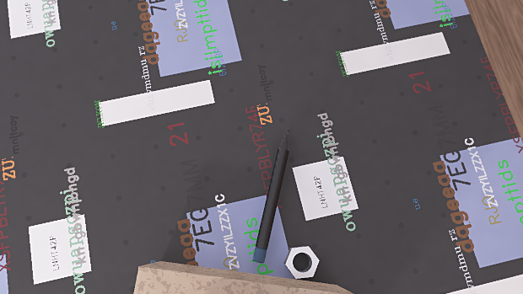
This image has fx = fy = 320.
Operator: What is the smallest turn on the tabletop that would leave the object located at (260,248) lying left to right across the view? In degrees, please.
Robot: 77
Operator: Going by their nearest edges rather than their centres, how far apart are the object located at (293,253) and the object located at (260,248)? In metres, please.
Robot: 0.018
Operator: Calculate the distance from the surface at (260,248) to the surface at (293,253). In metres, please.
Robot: 0.029
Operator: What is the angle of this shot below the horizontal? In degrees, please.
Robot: 73
